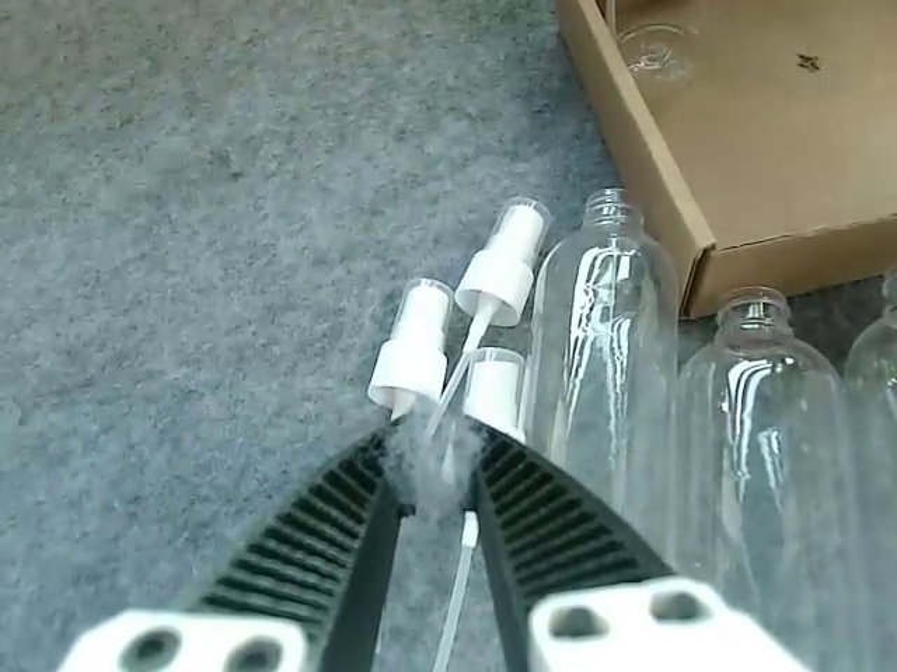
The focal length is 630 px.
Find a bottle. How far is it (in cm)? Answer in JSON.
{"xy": [761, 475], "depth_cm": 16.7}
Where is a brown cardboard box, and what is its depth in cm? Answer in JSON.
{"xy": [758, 167], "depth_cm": 22.7}
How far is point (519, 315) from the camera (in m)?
0.209
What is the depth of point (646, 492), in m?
0.170
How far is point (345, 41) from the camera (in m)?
0.296
